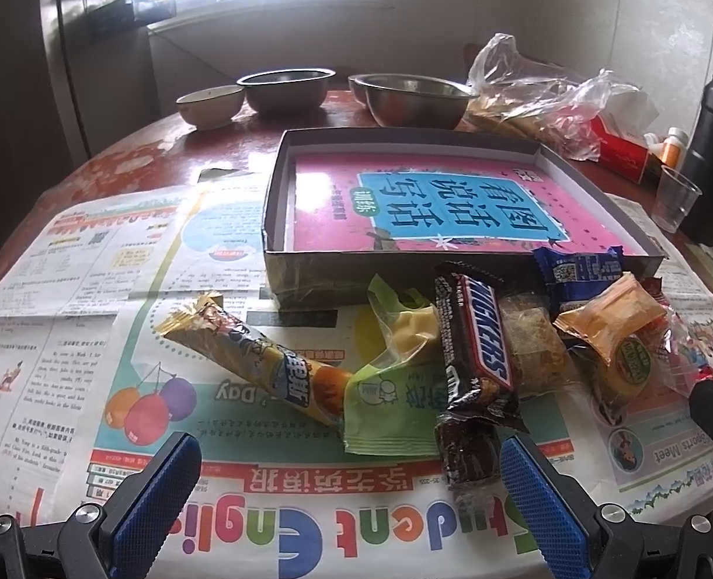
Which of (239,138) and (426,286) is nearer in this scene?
(426,286)

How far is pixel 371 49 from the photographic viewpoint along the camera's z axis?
1.170 m

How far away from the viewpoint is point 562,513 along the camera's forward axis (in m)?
0.062

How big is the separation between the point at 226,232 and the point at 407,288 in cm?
15.4

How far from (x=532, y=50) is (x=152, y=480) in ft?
5.711

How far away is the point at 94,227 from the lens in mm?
292

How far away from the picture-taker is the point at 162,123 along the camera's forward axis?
591mm

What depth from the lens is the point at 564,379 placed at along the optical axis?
0.157 metres

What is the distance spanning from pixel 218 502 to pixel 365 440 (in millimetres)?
69

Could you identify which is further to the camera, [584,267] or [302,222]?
[302,222]

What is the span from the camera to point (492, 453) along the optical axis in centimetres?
12.2

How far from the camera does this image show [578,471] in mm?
134

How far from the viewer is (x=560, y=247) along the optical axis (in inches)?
10.08

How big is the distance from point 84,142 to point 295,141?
2.555 ft

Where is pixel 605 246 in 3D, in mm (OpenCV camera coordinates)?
(218, -45, 262)

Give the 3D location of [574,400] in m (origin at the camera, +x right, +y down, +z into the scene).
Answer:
(0.121, 0.057, 0.165)

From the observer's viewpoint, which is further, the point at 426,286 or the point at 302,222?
the point at 302,222

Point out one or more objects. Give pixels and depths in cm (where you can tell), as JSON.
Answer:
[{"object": "newspaper", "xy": [85, 341], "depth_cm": 18.6}, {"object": "blue packet", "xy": [576, 269], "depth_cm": 17.9}, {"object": "clear-wrapped cake", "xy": [532, 341]}, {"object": "shallow box", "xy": [278, 190]}, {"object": "long yellow snack stick", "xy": [267, 359], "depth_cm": 14.6}, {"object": "orange packet", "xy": [614, 313], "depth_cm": 14.8}]
